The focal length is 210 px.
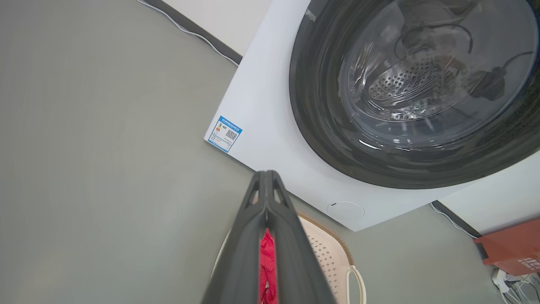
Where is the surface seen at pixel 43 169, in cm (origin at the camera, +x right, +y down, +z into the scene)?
(-39.1, 1.3, 33.8)

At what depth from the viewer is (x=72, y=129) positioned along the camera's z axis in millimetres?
399

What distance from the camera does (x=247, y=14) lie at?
2.396ft

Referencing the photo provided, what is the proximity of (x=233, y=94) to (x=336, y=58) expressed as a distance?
8.98 inches

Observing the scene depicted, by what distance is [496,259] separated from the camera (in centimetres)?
96.7

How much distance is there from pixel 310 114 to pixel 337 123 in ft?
0.204

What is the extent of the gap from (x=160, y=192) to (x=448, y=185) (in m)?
0.620

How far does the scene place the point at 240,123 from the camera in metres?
0.512

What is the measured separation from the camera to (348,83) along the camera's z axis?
1.296 feet

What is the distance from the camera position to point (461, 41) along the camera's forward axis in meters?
0.311

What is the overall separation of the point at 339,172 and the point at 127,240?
0.452 meters

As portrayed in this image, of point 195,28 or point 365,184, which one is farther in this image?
point 195,28

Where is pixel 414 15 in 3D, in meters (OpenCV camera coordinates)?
(0.221, -0.223, 0.301)

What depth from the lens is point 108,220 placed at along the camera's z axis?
1.183 ft

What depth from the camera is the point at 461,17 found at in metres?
0.286

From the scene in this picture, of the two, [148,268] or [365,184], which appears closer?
[148,268]

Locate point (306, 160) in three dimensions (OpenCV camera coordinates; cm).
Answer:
(9.4, -0.3, 53.0)

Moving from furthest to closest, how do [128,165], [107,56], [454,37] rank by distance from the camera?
[107,56] > [128,165] > [454,37]

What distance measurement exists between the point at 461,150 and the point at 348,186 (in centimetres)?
24.8

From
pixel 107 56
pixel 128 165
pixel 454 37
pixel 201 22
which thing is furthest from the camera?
pixel 201 22

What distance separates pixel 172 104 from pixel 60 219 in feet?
1.270

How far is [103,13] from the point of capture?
0.631m
